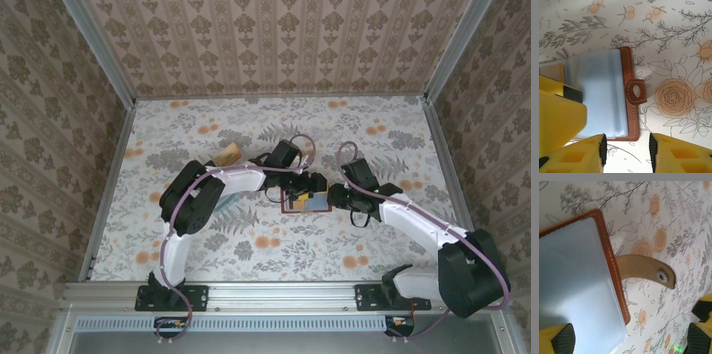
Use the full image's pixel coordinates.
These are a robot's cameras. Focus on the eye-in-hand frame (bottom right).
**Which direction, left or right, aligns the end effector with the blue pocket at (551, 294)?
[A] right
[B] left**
[B]

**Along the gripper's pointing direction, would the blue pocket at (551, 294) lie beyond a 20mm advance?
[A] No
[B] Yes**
[A]

